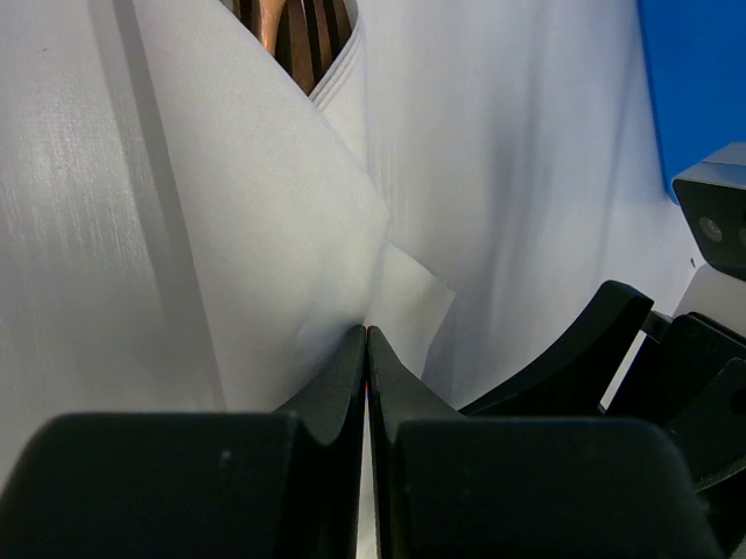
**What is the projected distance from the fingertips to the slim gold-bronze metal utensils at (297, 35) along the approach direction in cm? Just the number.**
4.1

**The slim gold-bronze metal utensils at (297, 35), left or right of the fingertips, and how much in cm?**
1.6 left

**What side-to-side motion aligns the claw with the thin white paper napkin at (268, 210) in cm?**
2.4 left

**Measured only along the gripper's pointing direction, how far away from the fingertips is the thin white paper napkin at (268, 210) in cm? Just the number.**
1.0

